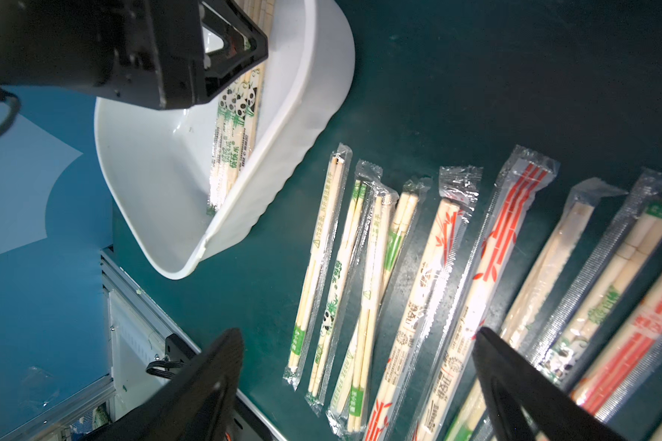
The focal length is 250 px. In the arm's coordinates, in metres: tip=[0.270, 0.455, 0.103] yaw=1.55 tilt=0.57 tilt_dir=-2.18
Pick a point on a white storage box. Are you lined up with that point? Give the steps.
White storage box: pixel (154, 147)
Going straight down, the gripper lands at: (415, 267)
Offset right in the image ≈ -0.252 m
Offset up in the image ≈ 0.078 m
Image right, in the arm's axes = (cos(yaw), sin(yaw)) = (cos(1.55), sin(1.55)) = (0.021, 1.000)
Image up, in the arm's axes = (-sin(yaw), cos(yaw)) = (-1.000, 0.021)
Move = offset right × image right + offset up × image up = -0.252 × (0.021, 1.000) + 0.078 × (-1.000, 0.021) = (-0.083, -0.250) m
New position = tip + move = (0.270, 0.455) + (-0.083, -0.250) = (0.187, 0.205) m
Length of the move = √((-0.083)² + (-0.250)²) = 0.263 m
Lined up (within 0.02 m)? 0.263 ≥ 0.02, so no
